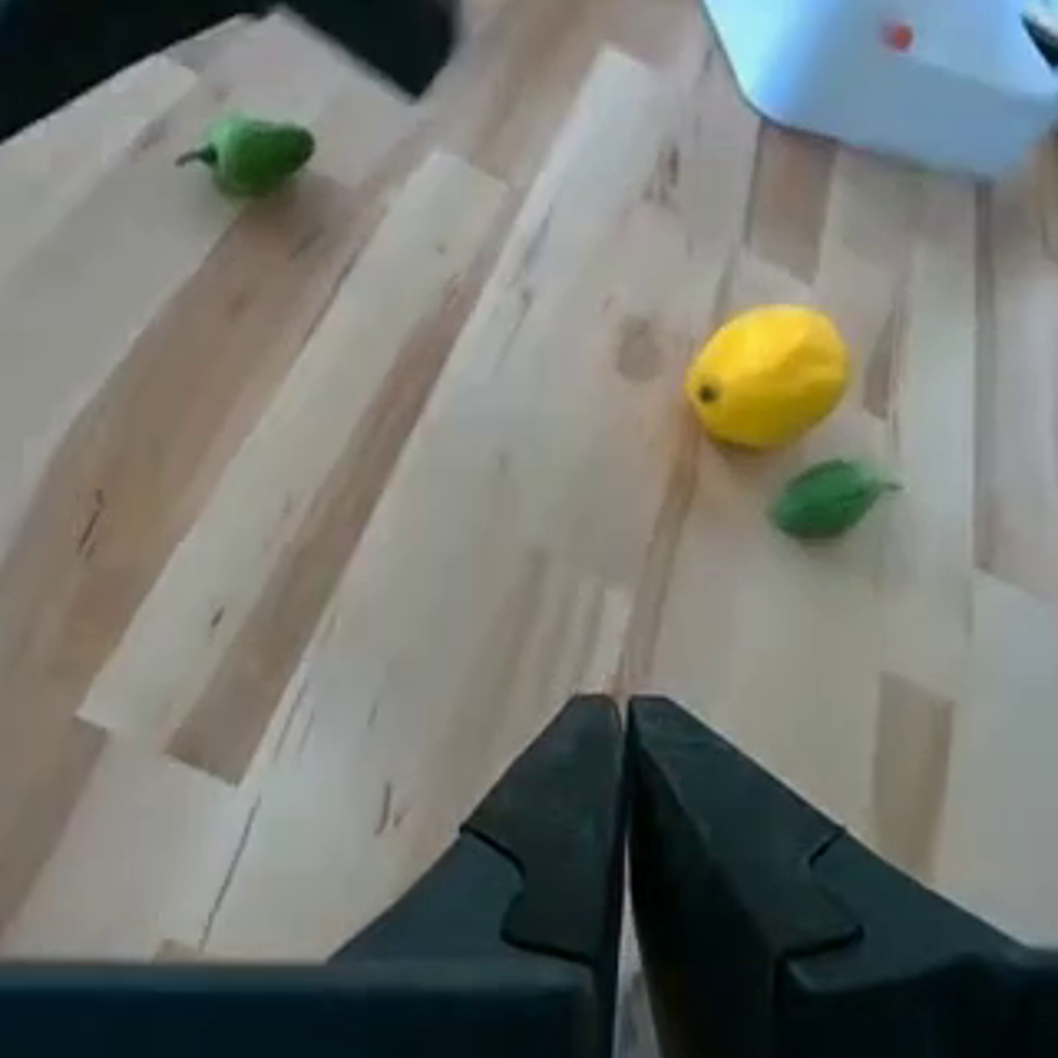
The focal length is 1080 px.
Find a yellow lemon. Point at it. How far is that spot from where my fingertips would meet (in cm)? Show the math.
Where the fingertips would meet: pixel (631, 752), depth: about 11.0 cm
Yellow lemon: pixel (772, 362), depth: about 37.4 cm
Ahead = object depth - fingertip depth = 37.4 - 11.0 = 26.4 cm
Right of the fingertips: about 7.4 cm
Down from the fingertips: about -9.0 cm
Straight-line distance = sqrt(ahead^2 + right^2 + down^2) = sqrt(26.4^2 + 7.4^2 + (-9.0)^2) = 28.9 cm
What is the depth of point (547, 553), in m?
0.345
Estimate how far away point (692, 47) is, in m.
0.558
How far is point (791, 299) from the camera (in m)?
0.473
